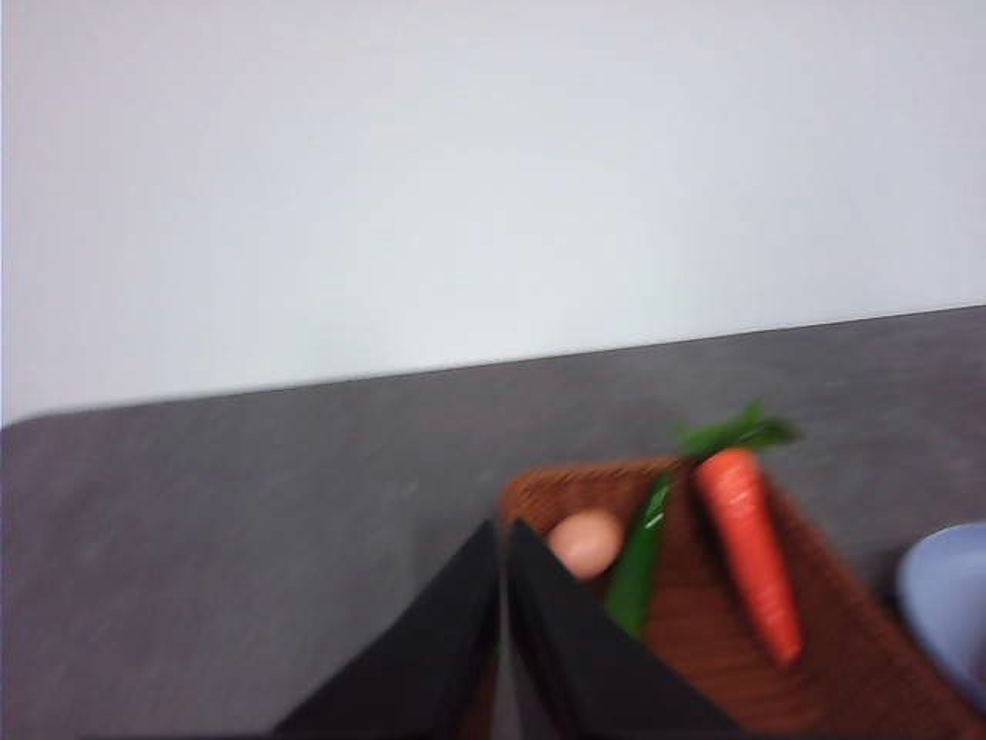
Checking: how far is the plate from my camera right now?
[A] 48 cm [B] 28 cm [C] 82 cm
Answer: A
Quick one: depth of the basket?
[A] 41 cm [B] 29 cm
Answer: A
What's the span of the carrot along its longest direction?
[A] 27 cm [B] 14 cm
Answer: B
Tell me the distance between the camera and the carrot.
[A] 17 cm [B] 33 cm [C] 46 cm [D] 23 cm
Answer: C
